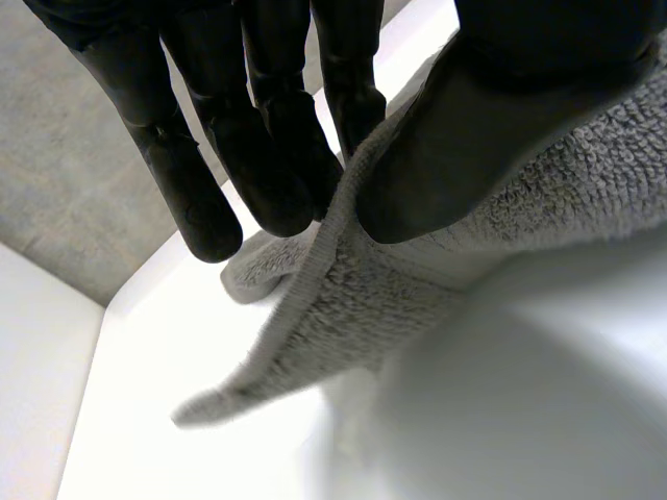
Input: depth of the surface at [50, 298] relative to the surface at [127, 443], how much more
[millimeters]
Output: 248 mm
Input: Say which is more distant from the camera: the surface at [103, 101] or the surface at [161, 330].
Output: the surface at [103, 101]
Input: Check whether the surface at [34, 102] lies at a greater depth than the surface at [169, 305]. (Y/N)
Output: Y
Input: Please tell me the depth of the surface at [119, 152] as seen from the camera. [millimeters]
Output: 602 mm
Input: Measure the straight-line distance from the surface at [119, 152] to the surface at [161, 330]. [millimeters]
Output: 326 mm
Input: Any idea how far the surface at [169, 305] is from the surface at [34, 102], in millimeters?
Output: 354 mm
